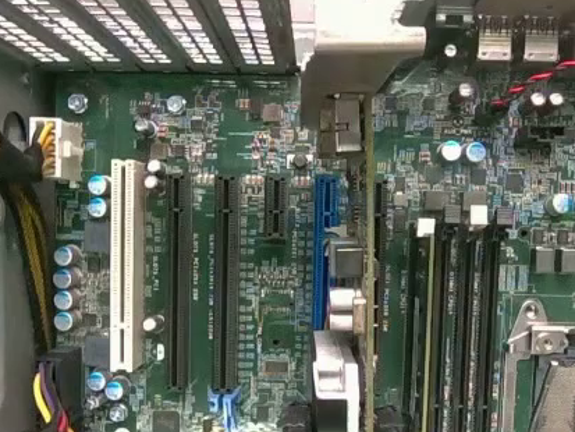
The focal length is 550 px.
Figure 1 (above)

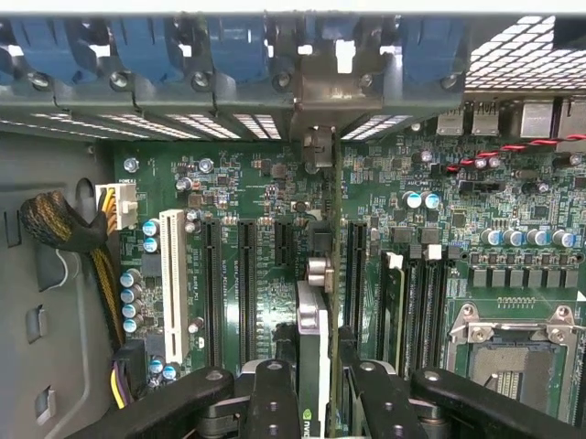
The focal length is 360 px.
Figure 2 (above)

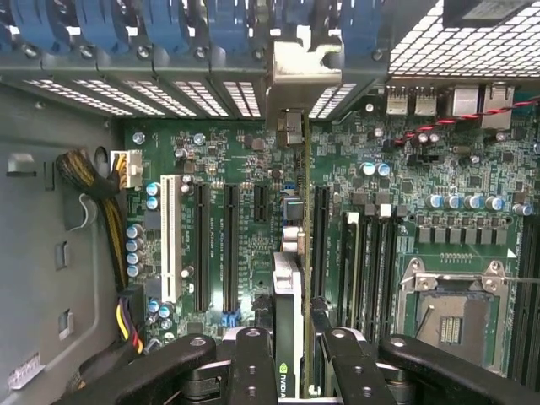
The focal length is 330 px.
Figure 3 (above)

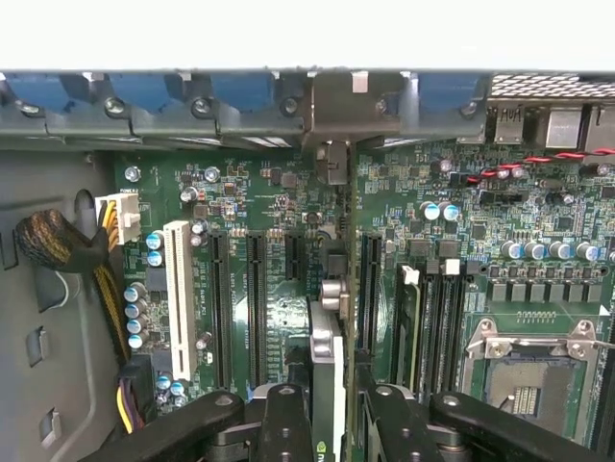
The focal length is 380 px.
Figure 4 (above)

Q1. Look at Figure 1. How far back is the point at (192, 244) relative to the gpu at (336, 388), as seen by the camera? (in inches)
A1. Estimated 4 in.

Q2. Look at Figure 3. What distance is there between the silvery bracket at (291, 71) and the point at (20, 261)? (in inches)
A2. My estimate is 6 in.

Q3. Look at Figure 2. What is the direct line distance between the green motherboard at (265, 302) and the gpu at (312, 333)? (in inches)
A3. Around 3 in.

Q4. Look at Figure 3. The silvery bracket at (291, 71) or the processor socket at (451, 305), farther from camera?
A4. I'd go with the processor socket.

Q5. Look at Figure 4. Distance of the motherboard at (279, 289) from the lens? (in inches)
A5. About 8 in from the camera.

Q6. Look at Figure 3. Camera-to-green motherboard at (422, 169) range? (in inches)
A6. It's about 9 in away.

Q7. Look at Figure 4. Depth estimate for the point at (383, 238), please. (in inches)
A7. 8 in.

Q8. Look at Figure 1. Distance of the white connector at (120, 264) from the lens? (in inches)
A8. Looks like 9 in.

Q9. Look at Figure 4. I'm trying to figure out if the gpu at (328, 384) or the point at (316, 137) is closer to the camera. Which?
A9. The nearer one is the point at (316, 137).

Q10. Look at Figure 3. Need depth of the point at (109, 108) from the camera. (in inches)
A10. Looks like 7 in.

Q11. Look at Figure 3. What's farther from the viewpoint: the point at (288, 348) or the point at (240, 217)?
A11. the point at (240, 217)

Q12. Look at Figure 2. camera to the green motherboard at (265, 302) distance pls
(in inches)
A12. I'd estimate 8 in.

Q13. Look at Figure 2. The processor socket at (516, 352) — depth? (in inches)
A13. 8 in from the camera.

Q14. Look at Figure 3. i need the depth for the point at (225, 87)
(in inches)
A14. Maybe 5 in.

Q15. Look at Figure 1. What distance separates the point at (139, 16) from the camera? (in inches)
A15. Somewhere near 7 in.

